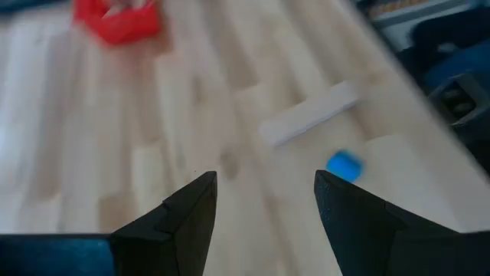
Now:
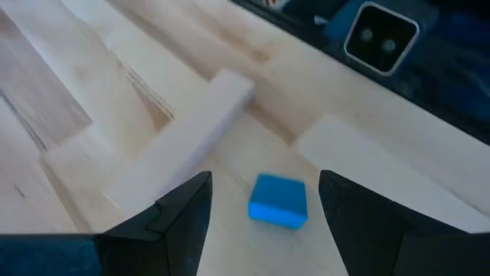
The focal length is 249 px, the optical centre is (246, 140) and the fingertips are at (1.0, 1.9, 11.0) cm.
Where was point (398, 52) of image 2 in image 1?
[463, 114]
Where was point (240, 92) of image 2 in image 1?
[345, 101]
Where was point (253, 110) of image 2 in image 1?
[351, 112]
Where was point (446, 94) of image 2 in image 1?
out of view
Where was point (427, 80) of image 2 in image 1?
[480, 140]
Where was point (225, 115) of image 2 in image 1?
[330, 112]
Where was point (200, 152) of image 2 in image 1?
[306, 128]
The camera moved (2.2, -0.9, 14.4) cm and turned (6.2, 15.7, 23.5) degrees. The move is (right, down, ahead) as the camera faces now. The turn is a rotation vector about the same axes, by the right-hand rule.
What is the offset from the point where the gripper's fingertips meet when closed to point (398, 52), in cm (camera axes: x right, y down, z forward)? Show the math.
Same point in image 1: (463, 114)
Lens distortion: small
With the camera's turn undone = (463, 114) rotated by (-6.2, -15.7, -23.5) degrees = (346, 85)
Shift in x = 346 - 398 = -52 px
Pixels from centre = 346 - 246 = 100 px
Depth = (focal length · move right - pixels from centre · move ahead) / shift = (249 · 2.2 - 100 · 14.4) / (-52) = (547.8 - 1440) / (-52) = -892.2 / (-52) = 17.2 cm
Right of the camera = (x - centre x) · depth / focal length = (398 - 246) · 17.2 / 249 = 10.5 cm
Down from the camera = (y - centre y) · depth / focal length = (52 - 140) · 17.2 / 249 = -6.1 cm
Offset = (right, down, depth) - fingertips = (10.5, -6.1, 17.2) - (1.0, 1.9, 11.0) = (9.5, -8.0, 6.2) cm
Between the fingers? no
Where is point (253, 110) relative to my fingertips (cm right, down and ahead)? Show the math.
Same point in image 1: (351, 112)
Lens distortion: small
With the camera's turn undone = (351, 112) rotated by (-6.2, -15.7, -23.5) degrees = (266, 116)
Shift in x = 266 - 253 = 13 px
Pixels from centre = 266 - 246 = 20 px
Depth = (focal length · move right - pixels from centre · move ahead) / shift = (249 · 2.2 - 20 · 14.4) / 13 = (547.8 - 288) / 13 = 259.8 / 13 = 20.0 cm
Right of the camera = (x - centre x) · depth / focal length = (253 - 246) · 20.0 / 249 = 0.6 cm
Down from the camera = (y - centre y) · depth / focal length = (110 - 140) · 20.0 / 249 = -2.4 cm
Offset = (right, down, depth) - fingertips = (0.6, -2.4, 20.0) - (1.0, 1.9, 11.0) = (-0.4, -4.3, 9.0) cm
Between the fingers? no
